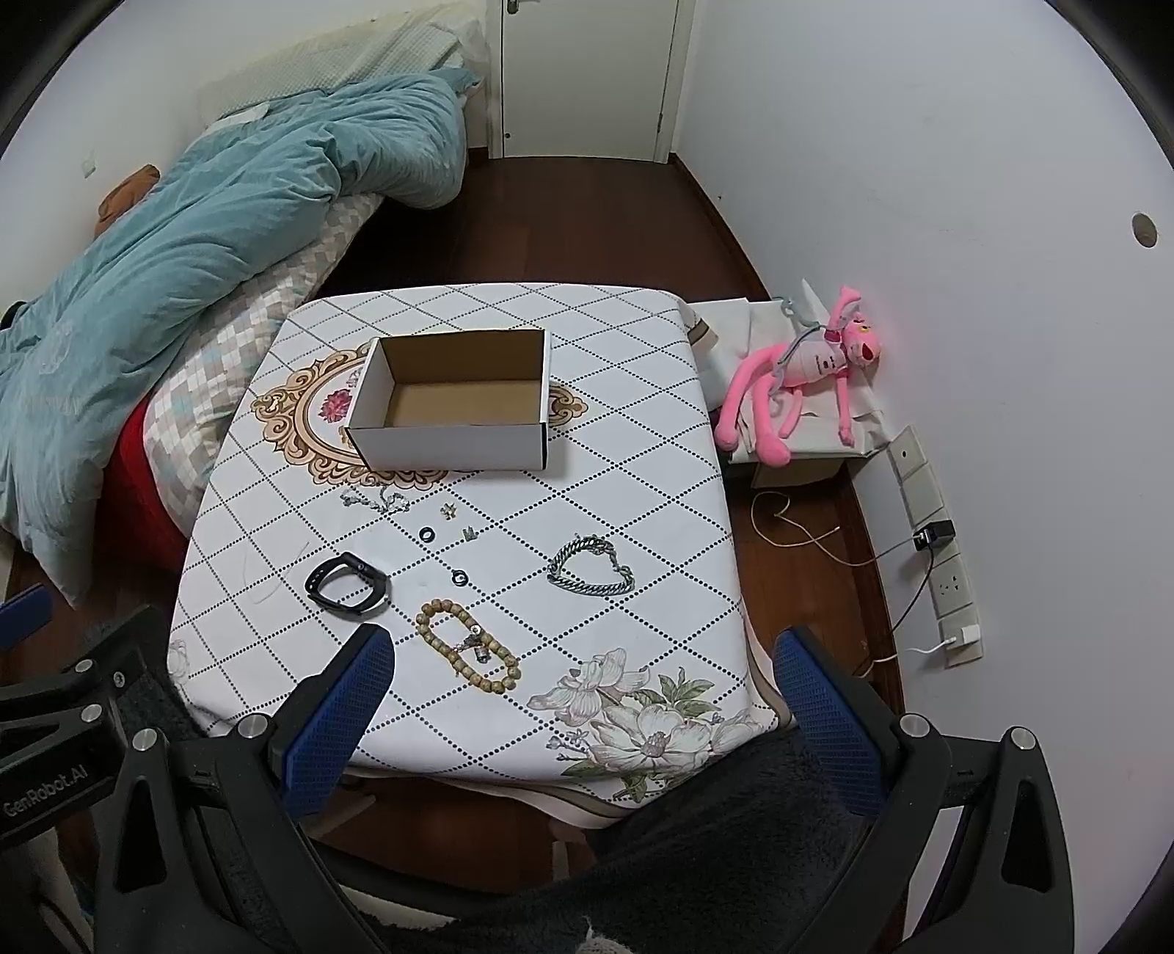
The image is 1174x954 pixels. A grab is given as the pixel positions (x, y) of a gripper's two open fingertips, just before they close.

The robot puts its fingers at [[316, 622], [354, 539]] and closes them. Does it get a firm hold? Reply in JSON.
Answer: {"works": true}

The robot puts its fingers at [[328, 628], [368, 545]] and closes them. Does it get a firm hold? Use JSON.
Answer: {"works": true}

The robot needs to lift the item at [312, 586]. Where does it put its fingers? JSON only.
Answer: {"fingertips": [[329, 623], [365, 550]]}

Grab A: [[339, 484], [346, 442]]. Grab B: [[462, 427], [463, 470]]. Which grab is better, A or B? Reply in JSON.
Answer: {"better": "B", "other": "slips"}

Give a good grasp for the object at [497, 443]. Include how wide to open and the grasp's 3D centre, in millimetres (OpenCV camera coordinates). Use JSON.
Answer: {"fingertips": [[525, 397], [565, 393]], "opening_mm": 38, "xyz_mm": [-36, -96, 415]}

